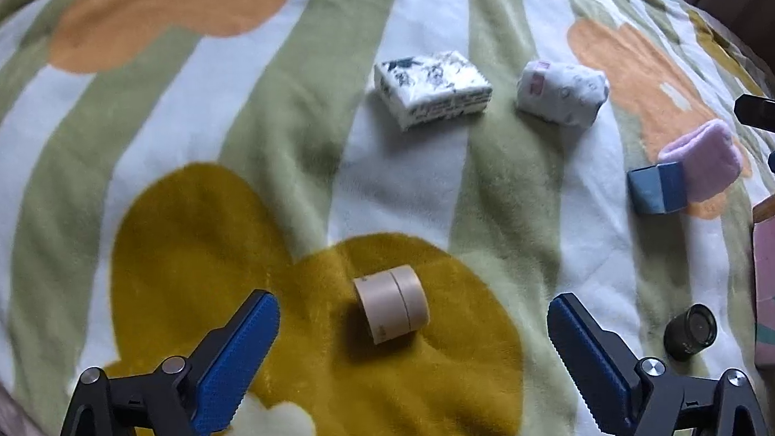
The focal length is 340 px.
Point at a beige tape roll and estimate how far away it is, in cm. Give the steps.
Location: (392, 310)
Opposite edges: (363, 313), (424, 292)
Apparent size = sqrt((424 - 363)^2 + (313 - 292)^2) = 65 px
True size: about 2.9 cm
Depth = focal length * true size / apparent size = 340 * 2.9 / 65 = 15.2 cm
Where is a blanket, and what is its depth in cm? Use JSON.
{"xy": [248, 94], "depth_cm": 19.0}
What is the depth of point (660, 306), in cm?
19.9
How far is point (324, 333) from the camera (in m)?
0.153
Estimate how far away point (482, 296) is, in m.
0.179
